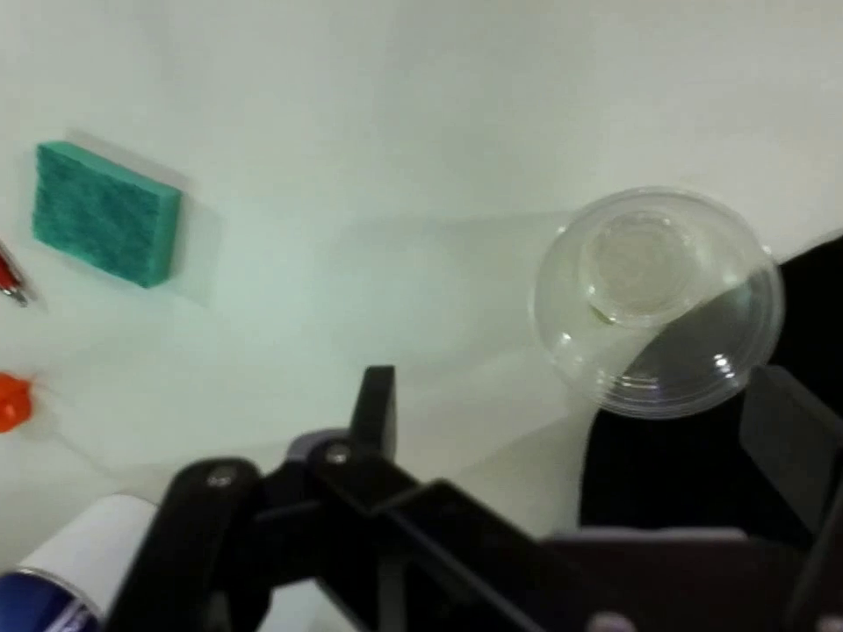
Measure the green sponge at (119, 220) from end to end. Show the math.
Real span ~ 8.4 cm
Endpoints: (38, 185), (172, 243)
Apparent span = sqrt((172 - 38)**2 + (243 - 185)**2) = 146 px
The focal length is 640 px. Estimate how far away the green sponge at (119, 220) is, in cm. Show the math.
Depth = focal length * real span / apparent span = 640 * 8.4 / 146 = 36.8 cm
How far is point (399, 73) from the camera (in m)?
0.328
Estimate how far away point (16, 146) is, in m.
0.392
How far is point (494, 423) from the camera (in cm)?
38.9
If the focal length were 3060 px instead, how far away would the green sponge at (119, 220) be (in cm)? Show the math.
Depth = focal length * real span / apparent span = 3060 * 8.4 / 146 = 176.1 cm
